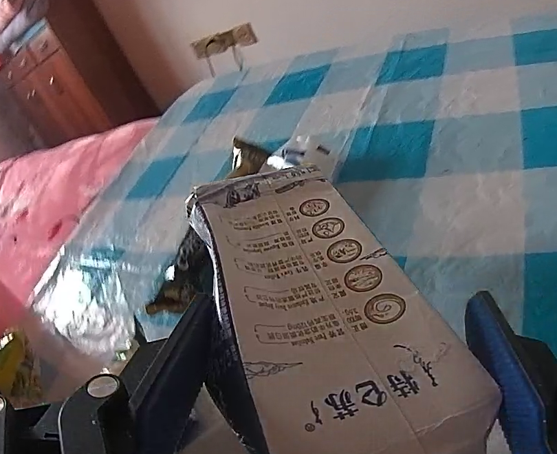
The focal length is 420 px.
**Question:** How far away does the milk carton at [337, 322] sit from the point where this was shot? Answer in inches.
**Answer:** 4.0 in.

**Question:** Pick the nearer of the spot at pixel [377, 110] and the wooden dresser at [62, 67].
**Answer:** The spot at pixel [377, 110].

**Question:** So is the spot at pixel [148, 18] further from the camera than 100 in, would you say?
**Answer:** No.

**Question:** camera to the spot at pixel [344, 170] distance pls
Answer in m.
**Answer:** 0.264 m.

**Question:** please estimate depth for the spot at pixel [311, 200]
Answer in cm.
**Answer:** 14.8 cm.

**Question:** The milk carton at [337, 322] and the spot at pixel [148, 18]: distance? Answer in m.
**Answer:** 1.995 m.

